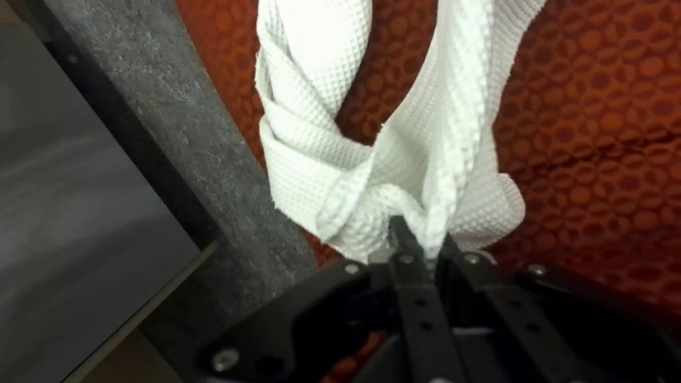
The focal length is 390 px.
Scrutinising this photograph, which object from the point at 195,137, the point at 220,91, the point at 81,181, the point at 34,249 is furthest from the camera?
the point at 195,137

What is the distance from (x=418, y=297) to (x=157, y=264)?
834mm

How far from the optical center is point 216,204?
1.009 metres

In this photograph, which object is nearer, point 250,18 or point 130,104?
point 250,18

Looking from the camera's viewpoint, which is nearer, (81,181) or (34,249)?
(34,249)

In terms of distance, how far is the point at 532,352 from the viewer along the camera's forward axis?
0.256 feet

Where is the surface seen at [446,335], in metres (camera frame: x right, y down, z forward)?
(0.023, 0.031, 0.085)

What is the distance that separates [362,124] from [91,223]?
666 mm

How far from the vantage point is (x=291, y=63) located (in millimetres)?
241

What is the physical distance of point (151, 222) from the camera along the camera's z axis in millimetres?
848

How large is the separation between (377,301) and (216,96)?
0.858 metres

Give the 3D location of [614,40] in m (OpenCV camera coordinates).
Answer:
(0.176, -0.098, 0.254)

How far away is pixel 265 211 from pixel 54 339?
488 mm

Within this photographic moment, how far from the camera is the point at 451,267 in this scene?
0.406 feet

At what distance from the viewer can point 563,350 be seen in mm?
78

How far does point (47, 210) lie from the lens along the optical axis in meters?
0.680

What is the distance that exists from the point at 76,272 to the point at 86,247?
0.051 m

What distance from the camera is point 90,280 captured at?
0.691m

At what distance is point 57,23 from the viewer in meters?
0.906

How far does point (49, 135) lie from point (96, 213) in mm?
168

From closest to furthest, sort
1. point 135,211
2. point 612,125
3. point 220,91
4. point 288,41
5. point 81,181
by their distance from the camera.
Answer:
1. point 288,41
2. point 612,125
3. point 220,91
4. point 81,181
5. point 135,211

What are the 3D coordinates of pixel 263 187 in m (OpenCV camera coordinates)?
(-0.195, -0.012, 0.958)

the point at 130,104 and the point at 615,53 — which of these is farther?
the point at 130,104
